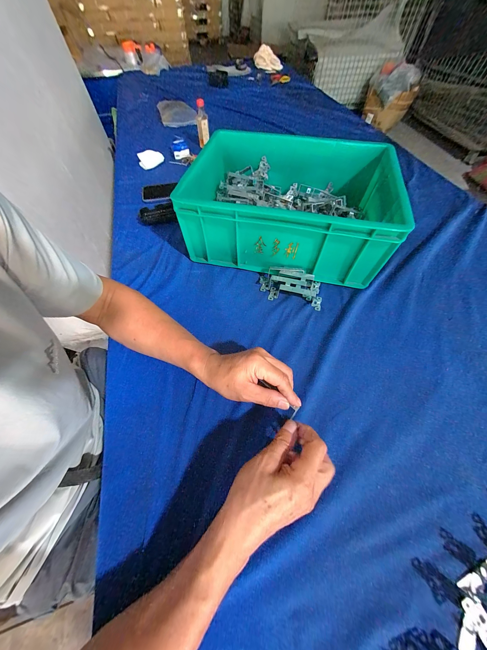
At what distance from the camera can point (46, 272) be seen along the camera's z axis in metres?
0.246

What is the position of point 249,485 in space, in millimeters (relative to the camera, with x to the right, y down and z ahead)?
(7, 164, 220)

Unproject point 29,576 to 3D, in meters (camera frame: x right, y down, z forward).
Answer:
(-0.291, 0.342, 0.293)

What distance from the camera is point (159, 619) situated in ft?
0.627

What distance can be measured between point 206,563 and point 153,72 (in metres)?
1.776

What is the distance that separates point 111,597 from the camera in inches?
9.00

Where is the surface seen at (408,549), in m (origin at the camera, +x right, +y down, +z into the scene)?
(0.192, 0.261, 0.250)

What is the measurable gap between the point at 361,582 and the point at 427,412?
230mm

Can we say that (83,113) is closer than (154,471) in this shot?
No

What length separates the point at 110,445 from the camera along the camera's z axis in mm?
340

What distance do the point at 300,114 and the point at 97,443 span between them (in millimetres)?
1529

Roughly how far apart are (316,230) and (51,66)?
4.525 ft

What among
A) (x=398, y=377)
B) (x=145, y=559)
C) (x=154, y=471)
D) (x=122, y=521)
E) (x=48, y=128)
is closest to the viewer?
(x=145, y=559)

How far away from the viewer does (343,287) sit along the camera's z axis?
1.482 feet

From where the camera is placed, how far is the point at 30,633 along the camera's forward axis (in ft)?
1.969

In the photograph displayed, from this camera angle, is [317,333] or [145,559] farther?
[317,333]

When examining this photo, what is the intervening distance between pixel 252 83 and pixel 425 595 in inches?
69.52

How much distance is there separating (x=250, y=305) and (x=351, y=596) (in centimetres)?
40.4

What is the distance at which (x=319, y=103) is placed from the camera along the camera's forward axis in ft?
3.352

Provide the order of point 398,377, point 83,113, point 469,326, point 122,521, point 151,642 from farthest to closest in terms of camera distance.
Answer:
point 83,113, point 469,326, point 398,377, point 122,521, point 151,642

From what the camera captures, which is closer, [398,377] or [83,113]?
[398,377]

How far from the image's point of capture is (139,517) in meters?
0.282

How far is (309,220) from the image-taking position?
348 mm
